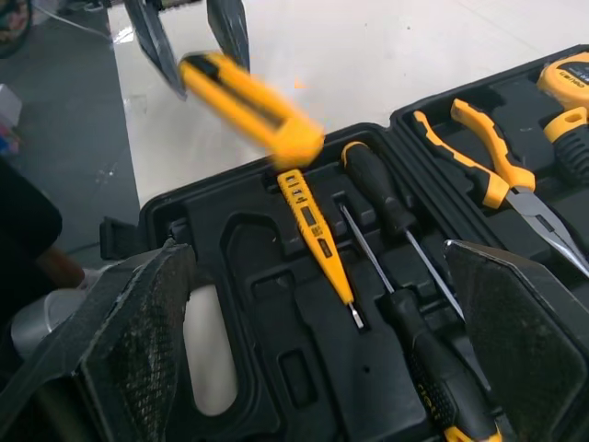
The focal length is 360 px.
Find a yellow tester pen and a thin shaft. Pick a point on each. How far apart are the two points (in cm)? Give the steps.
Yellow tester pen: at (314, 227), depth ~ 23.7 cm
Thin shaft: at (411, 239), depth ~ 22.3 cm
Difference in the image plane ~ 6.0 cm
Depth difference = 23.7 - 22.3 = 1.4 cm
Total distance = sqrt(difference in the image plane**2 + depth difference**2) = sqrt(6.0**2 + 1.4**2) = 6.2 cm
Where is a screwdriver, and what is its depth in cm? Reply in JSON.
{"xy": [448, 391], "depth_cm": 16.8}
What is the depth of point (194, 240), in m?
0.247
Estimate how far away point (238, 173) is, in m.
0.266
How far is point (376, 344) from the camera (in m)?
0.192
